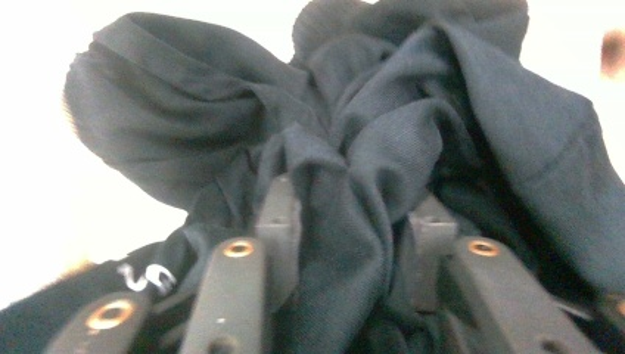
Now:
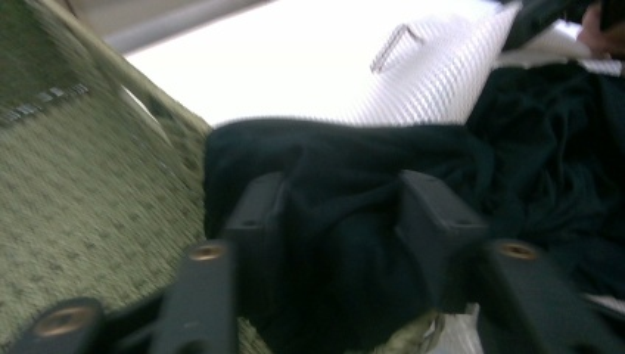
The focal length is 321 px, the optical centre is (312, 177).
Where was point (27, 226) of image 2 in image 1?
out of view
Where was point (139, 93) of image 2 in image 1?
out of view
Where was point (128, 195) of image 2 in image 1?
out of view
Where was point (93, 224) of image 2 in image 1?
out of view
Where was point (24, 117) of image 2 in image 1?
out of view
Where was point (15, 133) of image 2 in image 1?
out of view
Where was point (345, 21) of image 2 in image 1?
out of view
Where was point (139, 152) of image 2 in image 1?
out of view
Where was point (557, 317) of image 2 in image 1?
on the gripper
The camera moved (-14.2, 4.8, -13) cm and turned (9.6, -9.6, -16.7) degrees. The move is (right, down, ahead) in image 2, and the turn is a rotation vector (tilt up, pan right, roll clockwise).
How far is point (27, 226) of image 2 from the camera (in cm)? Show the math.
In image 1: out of view, so can't triangulate
Depth by eye ≈ 23.1 cm
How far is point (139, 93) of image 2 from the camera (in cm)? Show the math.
In image 1: out of view, so can't triangulate
Depth by eye ≈ 16.0 cm
